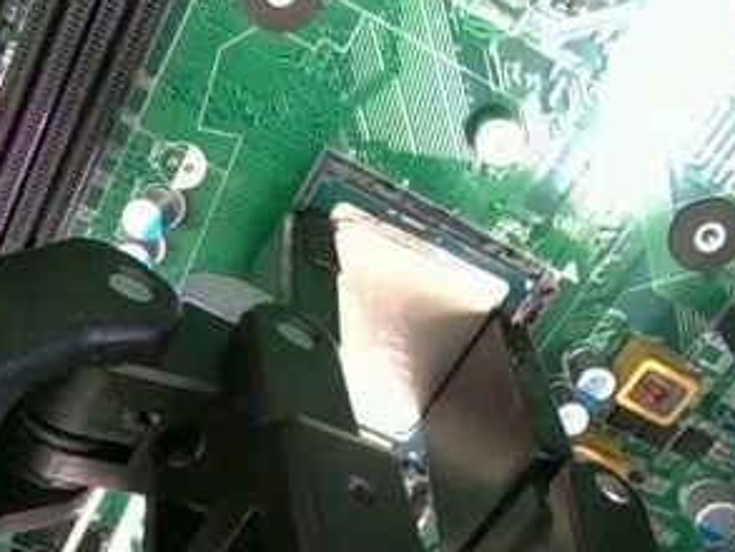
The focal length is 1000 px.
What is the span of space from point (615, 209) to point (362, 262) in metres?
0.040

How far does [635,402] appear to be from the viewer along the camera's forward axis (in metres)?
0.161

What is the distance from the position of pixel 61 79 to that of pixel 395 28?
4.8cm

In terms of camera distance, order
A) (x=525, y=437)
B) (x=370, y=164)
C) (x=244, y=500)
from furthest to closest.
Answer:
1. (x=370, y=164)
2. (x=525, y=437)
3. (x=244, y=500)

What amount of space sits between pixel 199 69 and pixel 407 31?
0.030 m

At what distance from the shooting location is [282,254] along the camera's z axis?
0.465 ft

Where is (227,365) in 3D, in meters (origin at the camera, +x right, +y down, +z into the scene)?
(-0.016, 0.010, 0.110)

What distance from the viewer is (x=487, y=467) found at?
13.5 centimetres

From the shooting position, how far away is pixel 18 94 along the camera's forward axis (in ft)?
0.473

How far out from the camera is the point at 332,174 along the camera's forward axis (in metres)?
0.152

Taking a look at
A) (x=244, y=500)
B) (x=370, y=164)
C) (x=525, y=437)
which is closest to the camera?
(x=244, y=500)

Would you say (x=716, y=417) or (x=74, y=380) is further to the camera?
(x=716, y=417)

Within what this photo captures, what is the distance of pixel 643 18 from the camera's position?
146 millimetres

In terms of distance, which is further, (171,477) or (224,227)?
(224,227)

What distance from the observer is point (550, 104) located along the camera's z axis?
150 mm

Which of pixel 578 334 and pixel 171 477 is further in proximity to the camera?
pixel 578 334

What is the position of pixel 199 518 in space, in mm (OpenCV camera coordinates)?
(-19, 27, 108)

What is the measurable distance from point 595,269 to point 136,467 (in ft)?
0.277

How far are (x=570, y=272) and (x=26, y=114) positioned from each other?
3.40 inches

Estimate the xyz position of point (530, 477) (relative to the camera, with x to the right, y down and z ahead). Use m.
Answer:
(0.021, 0.026, 0.128)

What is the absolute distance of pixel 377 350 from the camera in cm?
15.5

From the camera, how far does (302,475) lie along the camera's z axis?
3.39 inches

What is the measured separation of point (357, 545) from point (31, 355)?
0.116ft
